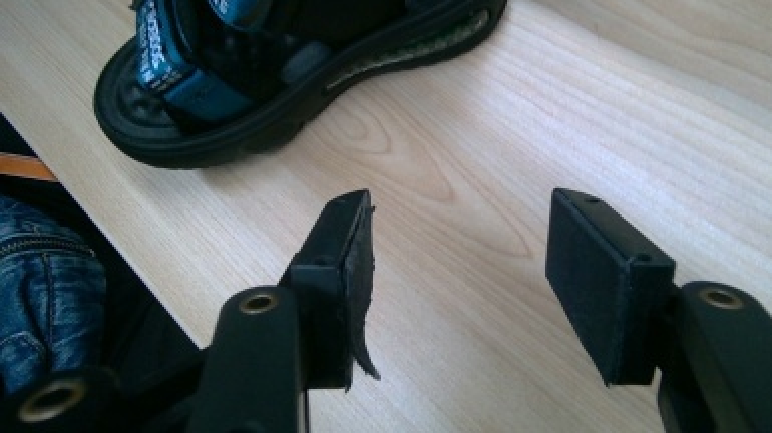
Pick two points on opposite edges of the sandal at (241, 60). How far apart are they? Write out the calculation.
Physical span ≈ 14.6 cm
Edge pixels: (111, 60), (440, 60)
Span in pixels = 440 - 111 = 329 px
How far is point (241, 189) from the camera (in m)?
0.205
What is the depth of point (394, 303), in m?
0.177
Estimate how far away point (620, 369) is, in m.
0.076
